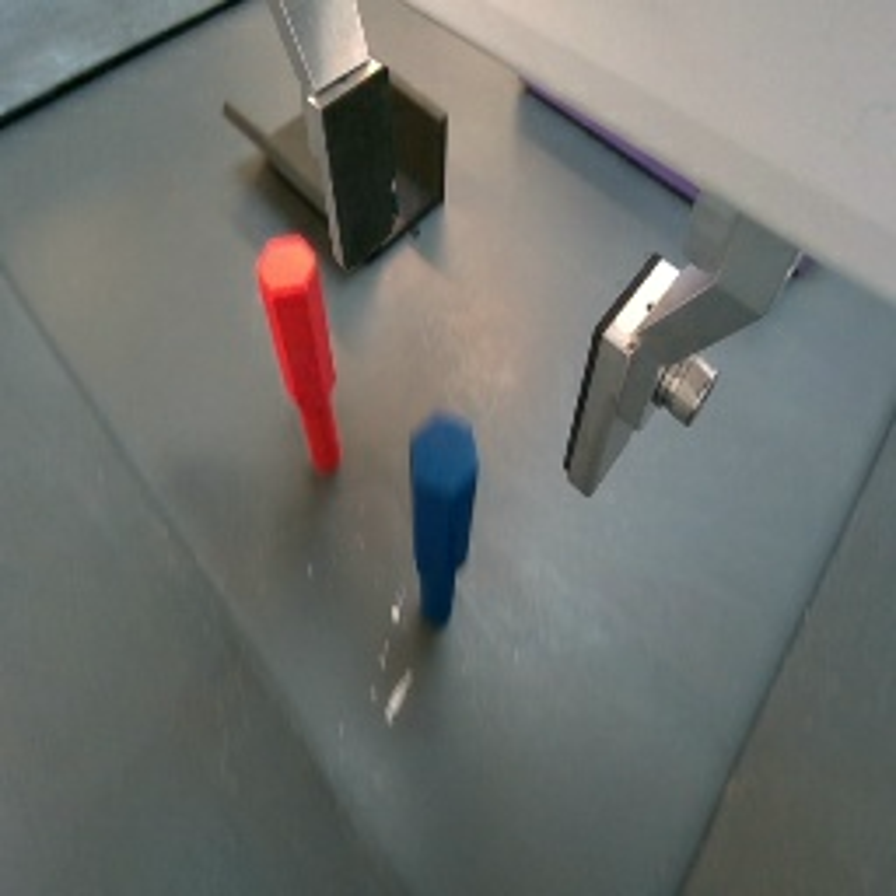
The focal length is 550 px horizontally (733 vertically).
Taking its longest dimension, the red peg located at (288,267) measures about 9.9 cm.
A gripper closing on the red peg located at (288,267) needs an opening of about 2.0 cm.
